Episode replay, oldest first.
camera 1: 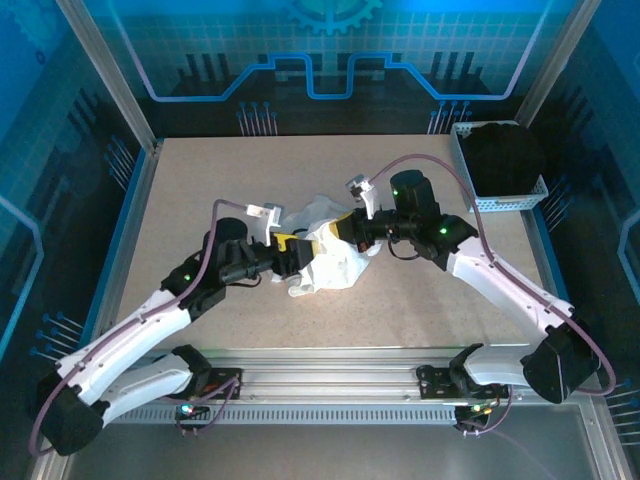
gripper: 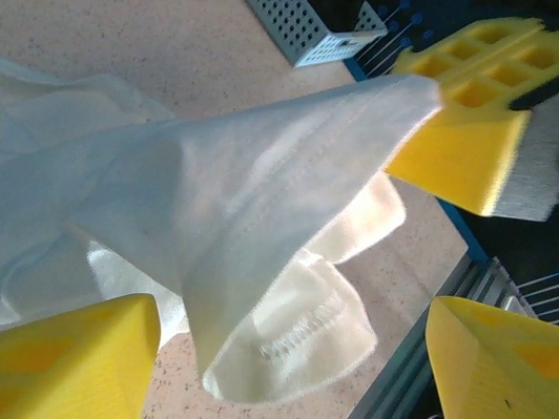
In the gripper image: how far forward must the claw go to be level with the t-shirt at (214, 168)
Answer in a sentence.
The t-shirt at (214, 168) lies ahead of the gripper tips, along the gripper axis, by 23 millimeters.

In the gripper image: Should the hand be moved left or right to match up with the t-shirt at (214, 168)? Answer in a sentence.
Horizontally, the t-shirt at (214, 168) is offset from the gripper to the left.

